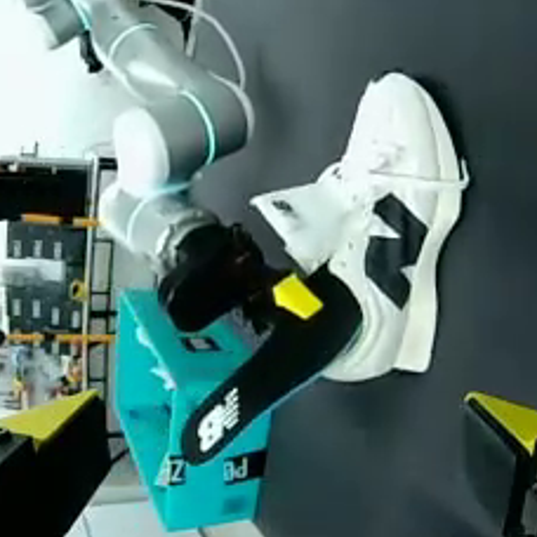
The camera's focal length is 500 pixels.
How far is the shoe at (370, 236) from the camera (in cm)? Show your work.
Physical size ≈ 15.7 cm
Edge pixels: (301, 265), (460, 200)
Size in pixels = √((460 - 301)² + (265 - 200)²) = 172 px
Depth = focal length · physical size / size in pixels = 500 · 15.7 / 172 = 45.6 cm
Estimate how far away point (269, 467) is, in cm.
69.7
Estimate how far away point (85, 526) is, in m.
2.79
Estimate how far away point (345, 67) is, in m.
0.60
